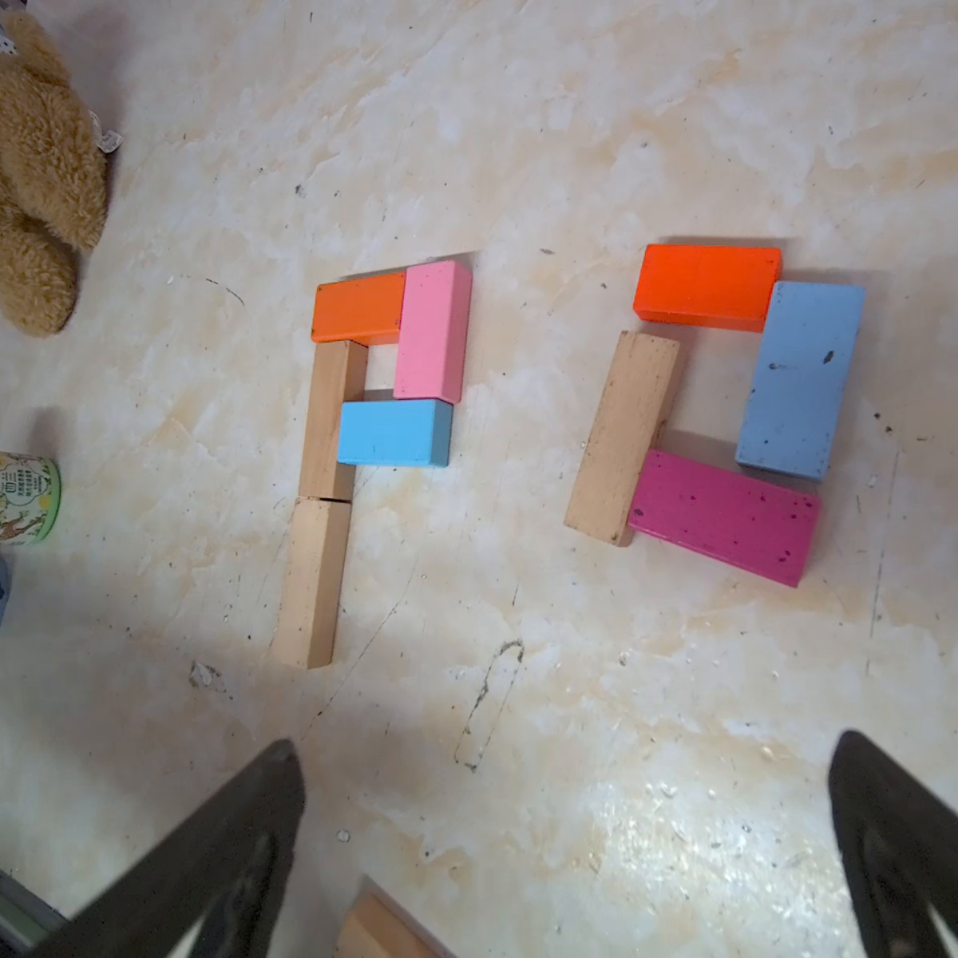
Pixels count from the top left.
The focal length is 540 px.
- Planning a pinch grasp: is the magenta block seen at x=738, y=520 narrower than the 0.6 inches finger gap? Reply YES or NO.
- NO
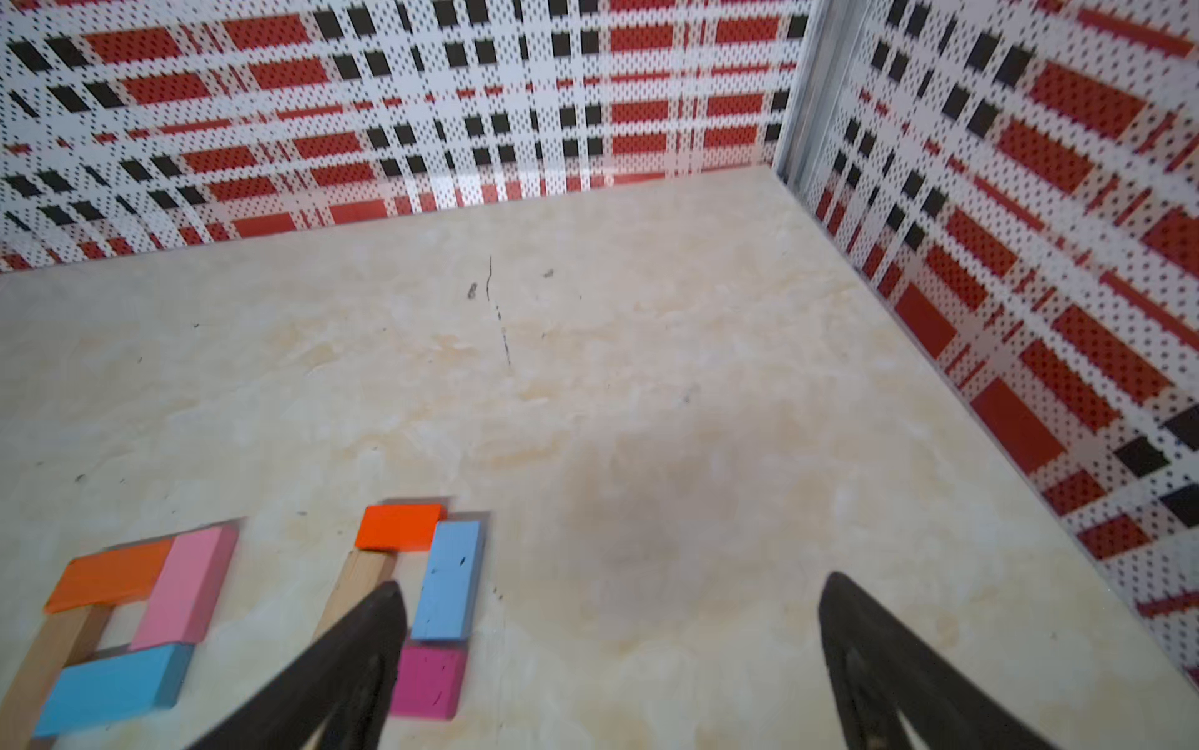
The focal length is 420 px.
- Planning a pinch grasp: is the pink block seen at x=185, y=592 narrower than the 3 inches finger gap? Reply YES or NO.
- YES
